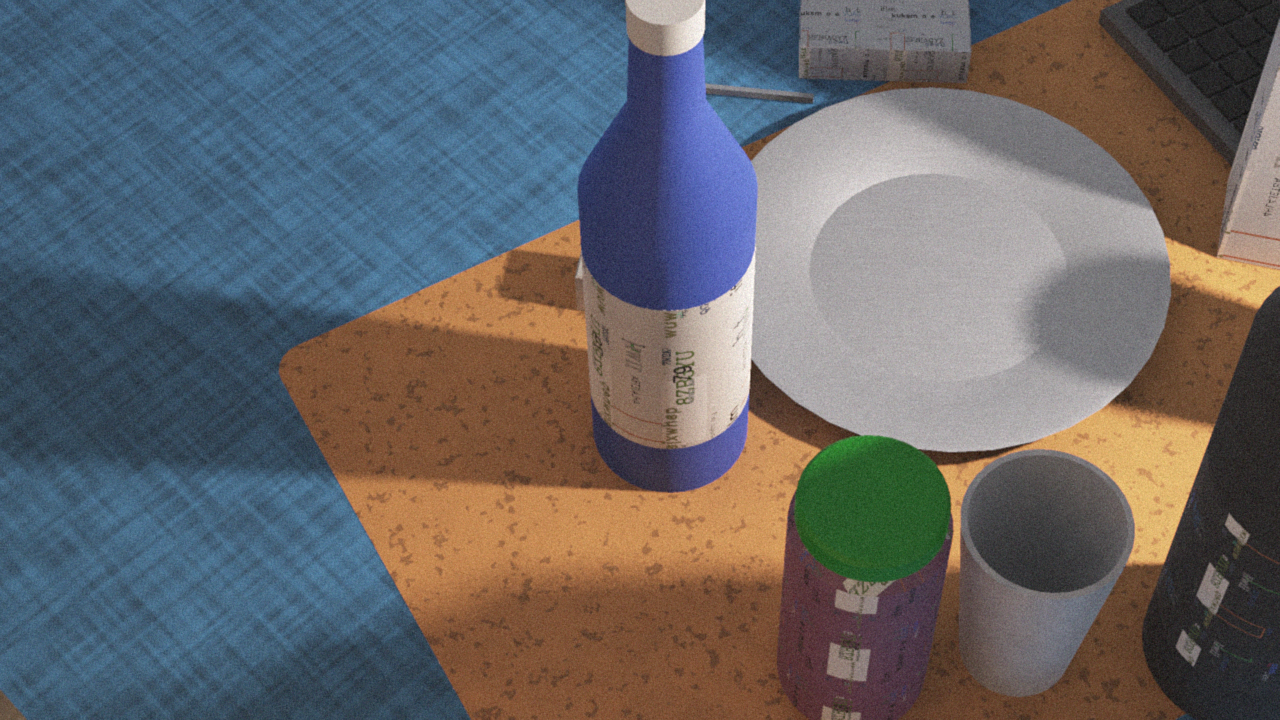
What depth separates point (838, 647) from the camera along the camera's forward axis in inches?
35.89

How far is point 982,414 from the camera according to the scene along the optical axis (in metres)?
1.062

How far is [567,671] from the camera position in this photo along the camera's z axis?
1.001 metres

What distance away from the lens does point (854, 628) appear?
35.21 inches

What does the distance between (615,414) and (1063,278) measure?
0.258 meters

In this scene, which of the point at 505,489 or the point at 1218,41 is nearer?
the point at 505,489

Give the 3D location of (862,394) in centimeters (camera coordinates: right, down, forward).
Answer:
(10.9, 1.7, 107.0)

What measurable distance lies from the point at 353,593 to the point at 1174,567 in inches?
14.73

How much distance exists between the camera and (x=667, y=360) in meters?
0.961

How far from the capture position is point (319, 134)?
118.6 centimetres

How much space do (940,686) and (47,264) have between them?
0.508 metres

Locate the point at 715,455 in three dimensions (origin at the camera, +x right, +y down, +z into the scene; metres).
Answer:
(0.036, 0.045, 1.038)

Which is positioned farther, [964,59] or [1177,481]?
[964,59]

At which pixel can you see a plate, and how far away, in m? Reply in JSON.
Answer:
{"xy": [951, 270], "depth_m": 1.121}

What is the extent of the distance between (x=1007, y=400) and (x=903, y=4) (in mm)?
252

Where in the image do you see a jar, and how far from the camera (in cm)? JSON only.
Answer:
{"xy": [862, 579], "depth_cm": 86.5}

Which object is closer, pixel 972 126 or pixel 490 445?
pixel 490 445

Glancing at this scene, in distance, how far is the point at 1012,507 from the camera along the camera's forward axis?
0.957 m

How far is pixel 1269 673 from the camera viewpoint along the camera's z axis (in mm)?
927
